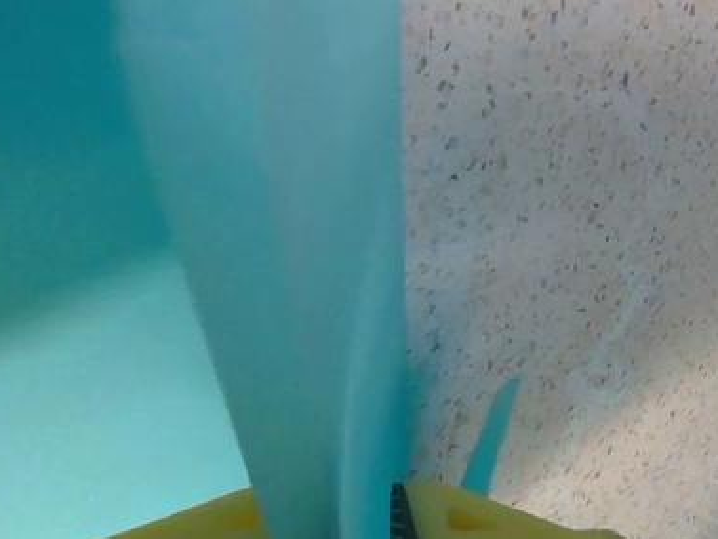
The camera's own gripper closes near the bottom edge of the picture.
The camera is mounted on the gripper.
You point straight at the blue paper at (x=258, y=2) after moving one inch left and two inches up.
The fingertips would come level with the blue paper at (x=258, y=2) after a forward move of two inches.
